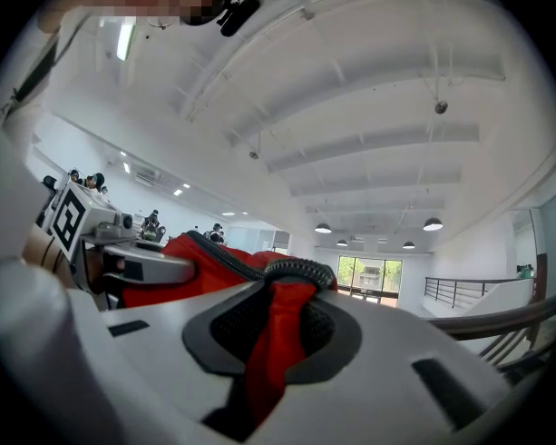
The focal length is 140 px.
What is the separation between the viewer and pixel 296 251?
21.549 feet

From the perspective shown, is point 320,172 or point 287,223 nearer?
point 320,172

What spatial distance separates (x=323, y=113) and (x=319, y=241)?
6.822 m

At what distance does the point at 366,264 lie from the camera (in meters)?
6.373

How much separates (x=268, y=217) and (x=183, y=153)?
3.306m

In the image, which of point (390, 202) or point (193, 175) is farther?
point (390, 202)

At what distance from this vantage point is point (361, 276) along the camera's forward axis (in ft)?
21.084

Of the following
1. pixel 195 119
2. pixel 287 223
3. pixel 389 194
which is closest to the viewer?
pixel 195 119

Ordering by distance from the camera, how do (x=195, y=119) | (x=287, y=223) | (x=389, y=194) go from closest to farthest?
(x=195, y=119)
(x=389, y=194)
(x=287, y=223)

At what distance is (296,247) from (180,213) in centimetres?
656.1

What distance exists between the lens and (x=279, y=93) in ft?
6.103

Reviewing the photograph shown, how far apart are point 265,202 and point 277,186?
750 millimetres

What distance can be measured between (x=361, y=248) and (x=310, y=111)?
255.47 inches

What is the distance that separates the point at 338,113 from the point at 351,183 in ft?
8.159

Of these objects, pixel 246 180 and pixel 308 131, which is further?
pixel 246 180

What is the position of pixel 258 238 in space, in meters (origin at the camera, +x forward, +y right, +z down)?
(7.104, -0.995, 0.835)

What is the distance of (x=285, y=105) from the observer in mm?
2116

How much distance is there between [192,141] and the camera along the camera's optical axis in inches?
103.14

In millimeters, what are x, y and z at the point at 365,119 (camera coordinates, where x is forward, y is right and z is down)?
(2015, 1718, -1984)

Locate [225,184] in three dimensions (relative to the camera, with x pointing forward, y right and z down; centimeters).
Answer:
(354.6, -145.1, -103.5)

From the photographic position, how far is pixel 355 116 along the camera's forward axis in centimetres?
202.6

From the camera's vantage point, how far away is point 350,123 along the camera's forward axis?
87.35 inches

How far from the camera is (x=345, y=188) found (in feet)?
13.770
